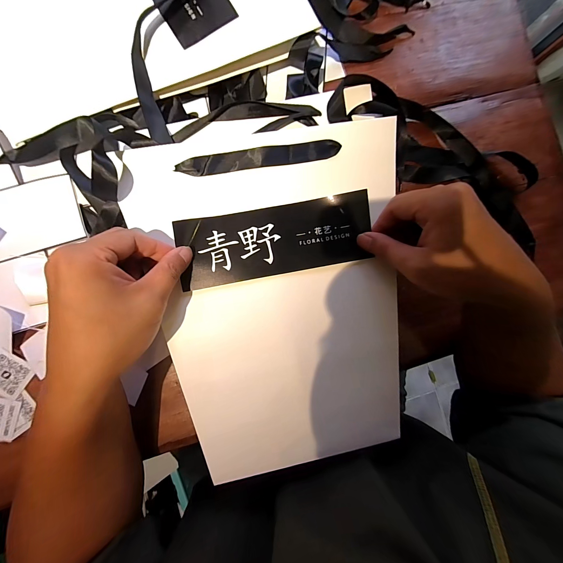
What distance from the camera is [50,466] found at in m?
0.20

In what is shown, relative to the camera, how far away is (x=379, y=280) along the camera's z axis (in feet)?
0.91

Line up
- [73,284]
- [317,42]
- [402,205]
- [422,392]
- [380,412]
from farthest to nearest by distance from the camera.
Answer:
[422,392] → [317,42] → [380,412] → [402,205] → [73,284]

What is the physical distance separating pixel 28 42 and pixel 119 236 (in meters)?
0.25

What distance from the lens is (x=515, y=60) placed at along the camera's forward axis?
35.7 cm

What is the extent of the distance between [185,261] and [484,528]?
342 millimetres

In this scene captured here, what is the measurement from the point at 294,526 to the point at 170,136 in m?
0.39

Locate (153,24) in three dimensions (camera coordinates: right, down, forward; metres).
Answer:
(-0.133, -0.267, 0.266)

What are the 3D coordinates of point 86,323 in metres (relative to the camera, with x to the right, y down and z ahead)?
(-0.135, 0.029, 0.177)

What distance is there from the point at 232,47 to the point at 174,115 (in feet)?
0.32

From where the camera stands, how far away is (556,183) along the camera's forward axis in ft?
1.14

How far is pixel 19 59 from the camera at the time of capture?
26.0 cm

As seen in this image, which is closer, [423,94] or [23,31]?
[23,31]

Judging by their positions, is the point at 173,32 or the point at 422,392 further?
the point at 422,392

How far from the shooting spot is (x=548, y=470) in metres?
0.22

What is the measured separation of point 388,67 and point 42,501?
1.918 feet

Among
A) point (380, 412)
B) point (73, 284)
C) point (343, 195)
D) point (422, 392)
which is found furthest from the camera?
point (422, 392)

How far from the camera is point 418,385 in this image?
1.20m

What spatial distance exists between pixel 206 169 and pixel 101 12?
0.20m

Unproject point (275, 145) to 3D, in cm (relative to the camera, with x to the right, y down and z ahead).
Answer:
(-0.6, -14.1, 26.4)

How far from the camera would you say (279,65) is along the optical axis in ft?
1.04

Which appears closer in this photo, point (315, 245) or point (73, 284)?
point (73, 284)

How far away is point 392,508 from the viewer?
0.23 metres
